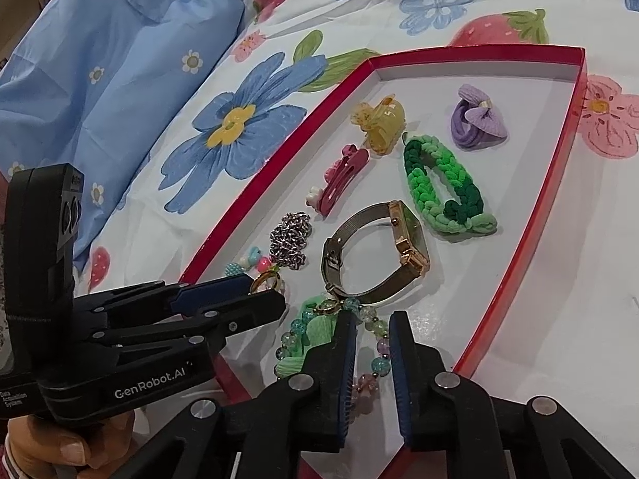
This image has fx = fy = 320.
Work out how far the purple scrunchie seen at column 478, row 124 is from the camera's viewpoint.
Answer: About 18.0 centimetres
Give me the width of the watch seen at column 408, row 235, please.
Answer: About 6.1 centimetres
depth from camera for the watch seen at column 408, row 235
Answer: About 15.2 centimetres
